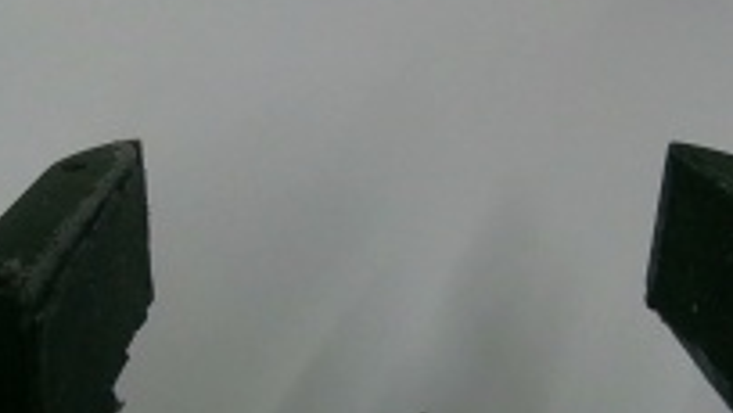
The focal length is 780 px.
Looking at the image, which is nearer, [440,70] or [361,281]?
[361,281]

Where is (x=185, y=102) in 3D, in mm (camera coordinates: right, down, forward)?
(-43, -24, 180)

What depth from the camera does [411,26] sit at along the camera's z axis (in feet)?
0.657

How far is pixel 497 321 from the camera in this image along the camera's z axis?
156 mm

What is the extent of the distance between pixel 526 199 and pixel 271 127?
0.195 ft

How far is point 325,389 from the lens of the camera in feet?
0.478

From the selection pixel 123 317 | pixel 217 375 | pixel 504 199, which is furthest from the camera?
pixel 504 199

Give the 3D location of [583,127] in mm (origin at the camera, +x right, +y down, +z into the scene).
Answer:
(51, -19, 186)

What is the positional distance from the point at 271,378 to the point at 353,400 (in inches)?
0.61

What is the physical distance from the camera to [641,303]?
0.161 meters

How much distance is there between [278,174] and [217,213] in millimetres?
16

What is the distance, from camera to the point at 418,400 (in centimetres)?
14.6

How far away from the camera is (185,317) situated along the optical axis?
15.0 centimetres

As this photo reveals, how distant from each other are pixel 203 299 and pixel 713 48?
0.480 ft

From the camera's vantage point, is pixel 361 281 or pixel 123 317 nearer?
pixel 123 317

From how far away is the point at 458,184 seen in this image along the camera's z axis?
0.571ft

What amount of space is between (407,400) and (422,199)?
45mm

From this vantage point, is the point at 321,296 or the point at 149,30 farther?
the point at 149,30

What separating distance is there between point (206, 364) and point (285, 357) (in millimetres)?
15

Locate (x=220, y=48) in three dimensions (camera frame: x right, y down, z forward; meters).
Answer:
(-0.036, -0.039, 0.191)

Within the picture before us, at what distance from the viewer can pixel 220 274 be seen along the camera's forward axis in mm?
156

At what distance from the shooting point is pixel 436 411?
145mm

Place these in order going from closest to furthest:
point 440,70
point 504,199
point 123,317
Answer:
point 123,317
point 504,199
point 440,70
